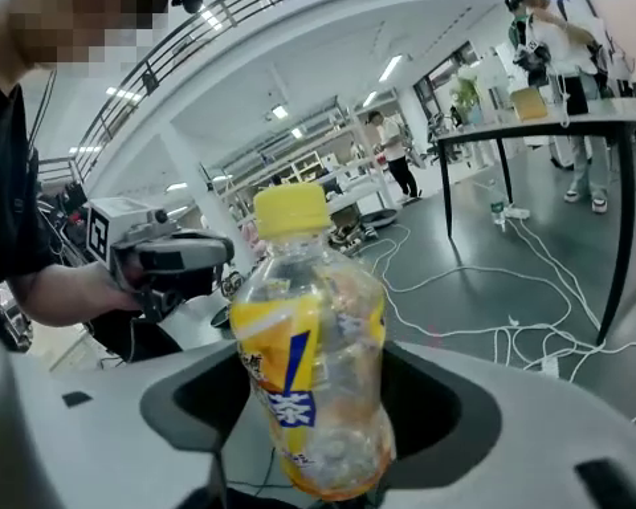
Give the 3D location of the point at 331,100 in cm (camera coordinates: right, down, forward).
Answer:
(18.3, -189.5, 206.8)

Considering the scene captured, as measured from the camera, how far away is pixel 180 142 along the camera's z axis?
2019 millimetres

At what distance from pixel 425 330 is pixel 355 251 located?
1189mm

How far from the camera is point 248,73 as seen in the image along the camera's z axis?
6.209 ft

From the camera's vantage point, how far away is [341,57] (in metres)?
2.519

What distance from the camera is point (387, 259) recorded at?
1.580 m

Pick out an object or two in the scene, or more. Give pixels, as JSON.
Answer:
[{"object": "bottle", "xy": [313, 349]}]

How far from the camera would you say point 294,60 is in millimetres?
2093

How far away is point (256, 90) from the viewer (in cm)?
251.9

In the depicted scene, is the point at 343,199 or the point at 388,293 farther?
the point at 343,199

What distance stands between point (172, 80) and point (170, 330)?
3329 millimetres

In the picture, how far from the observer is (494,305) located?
2.467 ft

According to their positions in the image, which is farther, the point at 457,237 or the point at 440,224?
the point at 440,224

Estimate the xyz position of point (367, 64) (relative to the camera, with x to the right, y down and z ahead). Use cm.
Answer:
(105.5, -387.8, 305.2)

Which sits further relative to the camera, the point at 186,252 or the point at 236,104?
the point at 236,104

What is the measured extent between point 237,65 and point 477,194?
299.2 cm

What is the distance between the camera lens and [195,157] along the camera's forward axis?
2.165 metres

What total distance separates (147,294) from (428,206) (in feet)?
7.949
